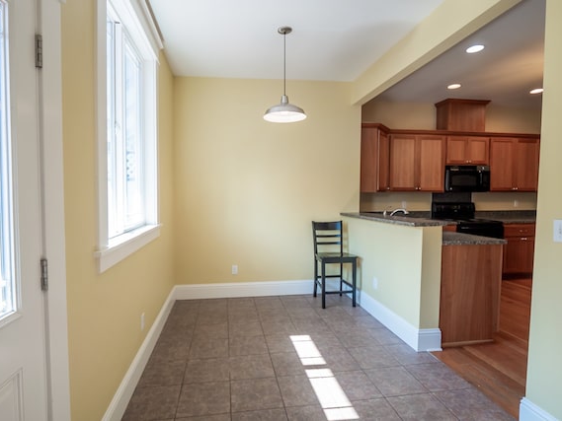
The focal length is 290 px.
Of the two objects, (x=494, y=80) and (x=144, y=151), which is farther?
(x=494, y=80)

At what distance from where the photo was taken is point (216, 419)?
1.71 m

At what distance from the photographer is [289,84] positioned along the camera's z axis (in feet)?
12.4

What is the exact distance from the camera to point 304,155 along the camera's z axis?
386 cm

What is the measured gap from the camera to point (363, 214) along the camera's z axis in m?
3.67

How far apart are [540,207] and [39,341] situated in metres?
2.36

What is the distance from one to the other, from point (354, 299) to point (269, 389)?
1.77 metres

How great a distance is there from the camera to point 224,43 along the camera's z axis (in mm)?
2854

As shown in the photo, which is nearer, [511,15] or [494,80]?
[511,15]

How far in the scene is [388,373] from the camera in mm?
2207

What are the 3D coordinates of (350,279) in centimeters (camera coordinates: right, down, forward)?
(89, 90, 386)

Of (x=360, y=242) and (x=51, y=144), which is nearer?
(x=51, y=144)

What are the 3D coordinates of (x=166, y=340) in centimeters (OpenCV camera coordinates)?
(-102, 116, 260)

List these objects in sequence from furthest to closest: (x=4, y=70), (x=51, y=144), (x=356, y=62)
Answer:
(x=356, y=62) > (x=51, y=144) > (x=4, y=70)

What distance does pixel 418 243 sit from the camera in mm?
2546

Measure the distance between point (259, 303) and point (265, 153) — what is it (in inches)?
73.7

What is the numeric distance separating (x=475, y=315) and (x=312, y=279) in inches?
72.3

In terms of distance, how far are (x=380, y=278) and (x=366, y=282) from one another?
311mm

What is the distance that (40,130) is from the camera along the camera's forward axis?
955 mm

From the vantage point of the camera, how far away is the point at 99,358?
1.44 meters

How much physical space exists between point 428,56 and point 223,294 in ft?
10.9

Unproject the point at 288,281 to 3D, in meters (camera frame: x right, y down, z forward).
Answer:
(0.10, 0.94, 3.89)

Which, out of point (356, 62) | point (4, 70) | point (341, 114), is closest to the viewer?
point (4, 70)
